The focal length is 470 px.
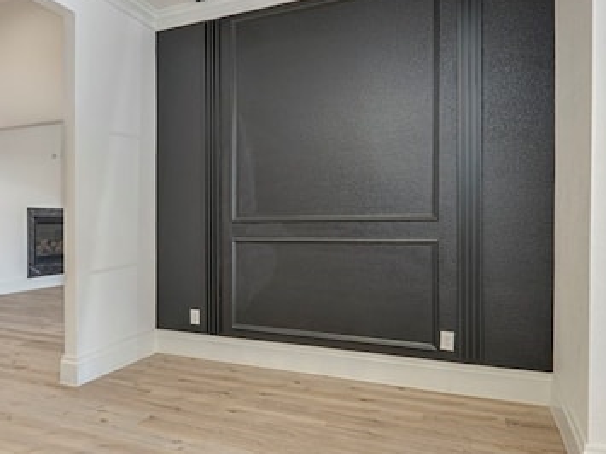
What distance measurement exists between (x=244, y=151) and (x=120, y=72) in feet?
3.65

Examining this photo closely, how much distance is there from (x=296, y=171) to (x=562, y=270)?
1.69 metres

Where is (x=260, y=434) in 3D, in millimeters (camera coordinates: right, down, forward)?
(-229, 1061, 2369)

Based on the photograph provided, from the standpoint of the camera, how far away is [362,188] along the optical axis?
3338 mm

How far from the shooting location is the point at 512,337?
3.05 meters

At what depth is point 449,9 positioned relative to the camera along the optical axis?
10.5ft

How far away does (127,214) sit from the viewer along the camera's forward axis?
350 centimetres

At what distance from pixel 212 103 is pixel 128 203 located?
1024 mm

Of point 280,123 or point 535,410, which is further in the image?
point 280,123

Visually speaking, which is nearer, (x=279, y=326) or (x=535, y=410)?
(x=535, y=410)

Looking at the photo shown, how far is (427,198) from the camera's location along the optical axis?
323 centimetres

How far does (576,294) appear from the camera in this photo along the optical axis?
2.37 m

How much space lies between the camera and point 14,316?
4962 mm

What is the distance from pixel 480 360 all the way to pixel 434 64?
1.87m

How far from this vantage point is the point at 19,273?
6867 mm

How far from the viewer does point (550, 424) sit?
108 inches

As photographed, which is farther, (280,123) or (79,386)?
(280,123)

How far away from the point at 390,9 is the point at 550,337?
226 centimetres

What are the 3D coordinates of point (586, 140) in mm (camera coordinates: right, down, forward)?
(1132, -349, 2203)

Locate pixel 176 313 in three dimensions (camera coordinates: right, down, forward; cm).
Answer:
(-105, 71, 373)

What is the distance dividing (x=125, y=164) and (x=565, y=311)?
294 centimetres
